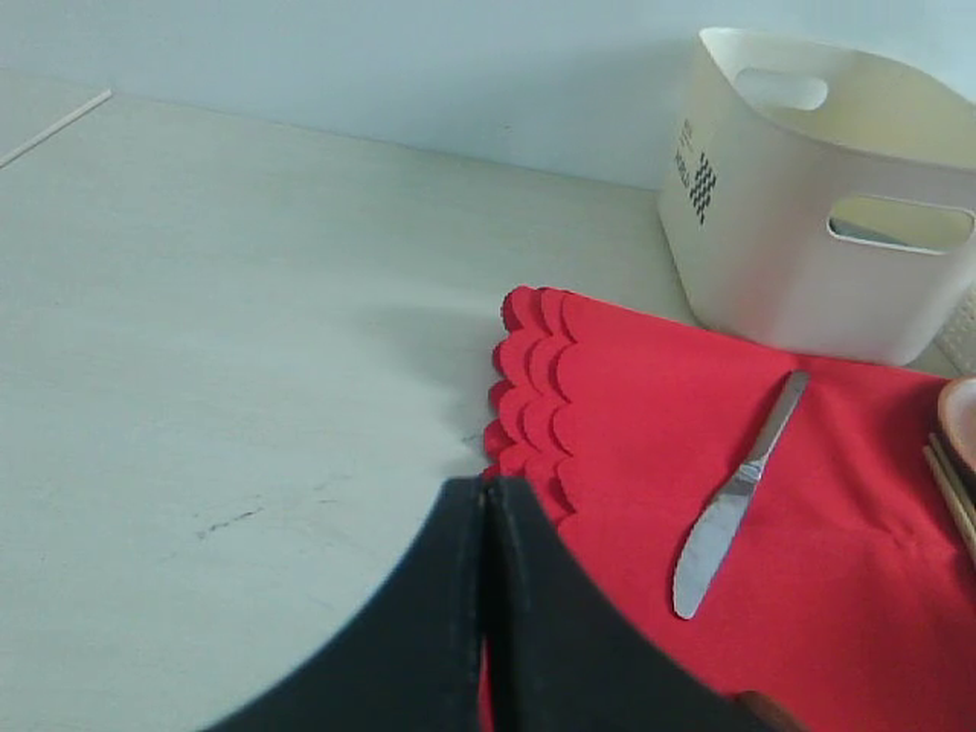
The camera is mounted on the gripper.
Q: Is the red cloth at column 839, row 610 less than 20 inches from where the fingers end?
A: Yes.
Q: find the forward offset of the knife from the fingertips along the gripper's axis
In inches, please.
A: Around 7.8 inches.
